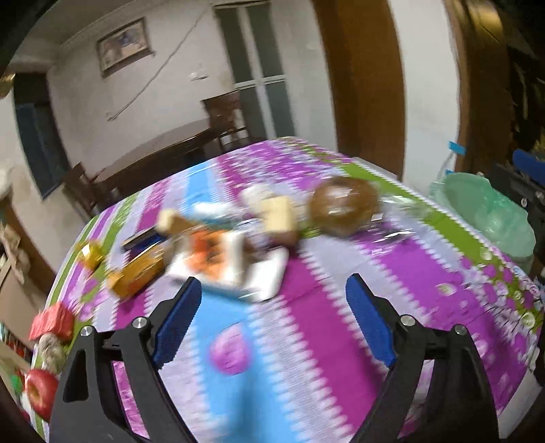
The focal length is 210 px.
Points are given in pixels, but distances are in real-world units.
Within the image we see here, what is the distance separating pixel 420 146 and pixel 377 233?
1.386 m

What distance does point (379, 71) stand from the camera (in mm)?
1255

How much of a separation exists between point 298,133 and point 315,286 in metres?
2.651

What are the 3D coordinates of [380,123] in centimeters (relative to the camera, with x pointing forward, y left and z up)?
(160.4, -99.6, 95.5)

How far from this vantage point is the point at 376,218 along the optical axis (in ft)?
0.725

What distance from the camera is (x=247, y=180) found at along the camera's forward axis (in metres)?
0.418

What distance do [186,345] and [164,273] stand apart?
0.118 m

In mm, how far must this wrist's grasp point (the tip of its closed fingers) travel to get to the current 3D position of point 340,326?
78

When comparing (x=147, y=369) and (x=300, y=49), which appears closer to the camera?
(x=147, y=369)

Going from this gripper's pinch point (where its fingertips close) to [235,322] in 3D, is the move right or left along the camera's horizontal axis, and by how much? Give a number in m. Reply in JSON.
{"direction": "left", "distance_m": 0.036}

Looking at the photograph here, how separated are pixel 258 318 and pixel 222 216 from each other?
165 millimetres

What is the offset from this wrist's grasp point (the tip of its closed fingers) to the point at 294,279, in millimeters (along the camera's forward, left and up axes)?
(73, -21, -20)

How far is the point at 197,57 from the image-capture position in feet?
5.183

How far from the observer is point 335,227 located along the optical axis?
230 mm

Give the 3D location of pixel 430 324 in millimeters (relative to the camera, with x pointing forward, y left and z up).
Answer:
(127, -134, -85)

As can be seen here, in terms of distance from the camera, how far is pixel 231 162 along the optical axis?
53.8 centimetres

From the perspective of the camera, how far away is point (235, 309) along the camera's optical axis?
0.188m

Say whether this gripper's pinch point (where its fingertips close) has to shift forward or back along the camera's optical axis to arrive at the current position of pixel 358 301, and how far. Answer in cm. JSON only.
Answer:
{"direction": "back", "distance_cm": 3.4}

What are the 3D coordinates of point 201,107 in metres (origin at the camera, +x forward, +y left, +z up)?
(1.913, 0.786, 1.273)

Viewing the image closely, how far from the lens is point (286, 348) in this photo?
14.8 cm

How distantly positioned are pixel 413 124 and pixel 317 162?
1.242 meters

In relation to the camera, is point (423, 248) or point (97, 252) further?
point (97, 252)

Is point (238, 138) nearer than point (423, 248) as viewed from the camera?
No

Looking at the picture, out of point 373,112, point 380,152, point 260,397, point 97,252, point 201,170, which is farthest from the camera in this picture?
point 380,152

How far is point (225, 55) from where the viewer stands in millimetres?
1681

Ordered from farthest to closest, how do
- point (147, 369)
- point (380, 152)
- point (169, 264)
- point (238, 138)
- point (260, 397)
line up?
point (238, 138), point (380, 152), point (169, 264), point (260, 397), point (147, 369)

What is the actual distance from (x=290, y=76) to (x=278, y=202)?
8.317 feet
